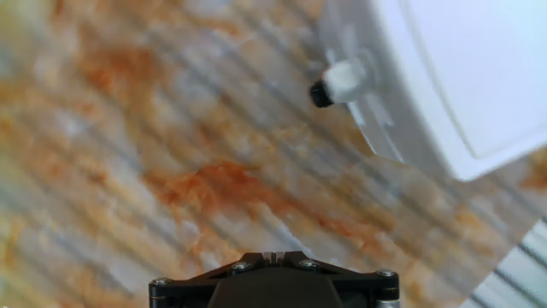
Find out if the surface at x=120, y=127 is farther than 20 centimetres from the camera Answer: Yes.
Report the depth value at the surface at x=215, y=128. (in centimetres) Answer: Around 42.6 centimetres.
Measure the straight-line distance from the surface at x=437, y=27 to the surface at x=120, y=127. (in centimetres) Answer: Just about 33.6 centimetres.
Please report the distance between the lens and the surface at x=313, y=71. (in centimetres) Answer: Depth: 42.0 centimetres.
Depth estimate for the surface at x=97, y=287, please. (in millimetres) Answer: Its depth is about 441 millimetres.
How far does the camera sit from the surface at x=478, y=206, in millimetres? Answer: Somewhere near 432 millimetres.
